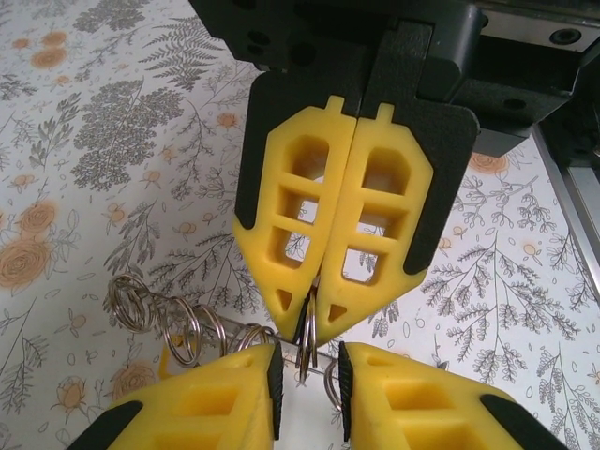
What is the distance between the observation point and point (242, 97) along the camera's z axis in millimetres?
382

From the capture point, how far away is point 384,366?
75 mm

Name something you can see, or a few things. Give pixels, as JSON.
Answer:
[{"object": "keyring", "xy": [230, 323]}]

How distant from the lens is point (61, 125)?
36.4 cm

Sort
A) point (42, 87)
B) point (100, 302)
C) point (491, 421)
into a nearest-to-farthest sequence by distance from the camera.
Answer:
point (491, 421) < point (100, 302) < point (42, 87)

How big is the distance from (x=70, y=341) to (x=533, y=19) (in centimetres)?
29.5

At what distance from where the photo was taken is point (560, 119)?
0.35m

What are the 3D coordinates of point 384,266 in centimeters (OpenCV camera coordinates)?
(2.0, 1.0, 9.0)

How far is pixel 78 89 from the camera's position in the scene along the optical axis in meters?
0.40

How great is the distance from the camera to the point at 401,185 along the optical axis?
0.09 meters

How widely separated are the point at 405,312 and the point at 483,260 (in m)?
0.08

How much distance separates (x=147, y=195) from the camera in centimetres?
31.4

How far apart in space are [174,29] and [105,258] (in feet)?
1.07

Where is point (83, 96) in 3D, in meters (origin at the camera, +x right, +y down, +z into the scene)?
(-0.236, -0.139, 0.389)

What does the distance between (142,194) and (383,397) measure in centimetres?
29.8

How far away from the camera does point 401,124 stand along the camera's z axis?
0.266ft

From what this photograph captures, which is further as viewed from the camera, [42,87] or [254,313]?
[42,87]

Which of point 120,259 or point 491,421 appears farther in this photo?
point 120,259
